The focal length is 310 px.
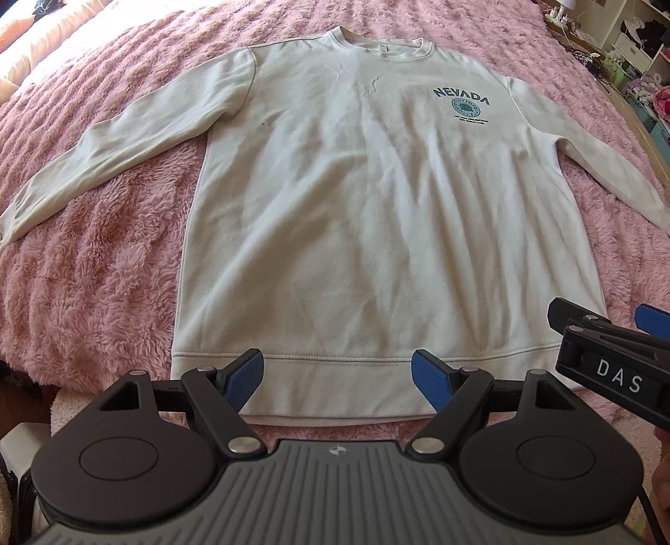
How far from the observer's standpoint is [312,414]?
7.59 inches

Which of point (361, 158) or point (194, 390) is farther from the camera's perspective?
point (361, 158)

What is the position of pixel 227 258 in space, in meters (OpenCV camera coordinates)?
(-0.081, -0.015, 0.223)

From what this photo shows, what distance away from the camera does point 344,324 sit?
8.50 inches

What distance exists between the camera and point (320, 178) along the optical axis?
10.21 inches

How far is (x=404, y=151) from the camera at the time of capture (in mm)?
284

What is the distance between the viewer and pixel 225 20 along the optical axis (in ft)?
1.593

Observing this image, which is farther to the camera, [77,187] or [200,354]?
[77,187]

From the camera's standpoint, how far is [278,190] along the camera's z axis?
0.844ft

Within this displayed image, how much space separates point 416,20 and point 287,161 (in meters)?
0.609

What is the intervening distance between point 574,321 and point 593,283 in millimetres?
213

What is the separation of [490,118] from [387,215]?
0.235 meters

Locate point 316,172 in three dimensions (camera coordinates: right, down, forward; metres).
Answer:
(-0.017, -0.093, 0.263)

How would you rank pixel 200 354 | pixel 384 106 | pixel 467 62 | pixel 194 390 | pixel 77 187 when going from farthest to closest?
pixel 467 62, pixel 384 106, pixel 77 187, pixel 200 354, pixel 194 390

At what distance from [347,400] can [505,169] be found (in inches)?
11.04

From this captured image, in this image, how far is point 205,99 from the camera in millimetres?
305

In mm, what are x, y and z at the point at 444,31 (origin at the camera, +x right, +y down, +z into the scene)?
(245, -558, 509)

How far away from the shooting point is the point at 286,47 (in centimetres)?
38.3

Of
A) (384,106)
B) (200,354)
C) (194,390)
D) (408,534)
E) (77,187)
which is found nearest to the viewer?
(408,534)

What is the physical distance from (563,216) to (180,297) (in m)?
0.379

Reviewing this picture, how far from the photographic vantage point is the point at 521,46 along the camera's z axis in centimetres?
55.3

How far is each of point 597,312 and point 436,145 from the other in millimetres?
238

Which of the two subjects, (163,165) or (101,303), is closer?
(101,303)
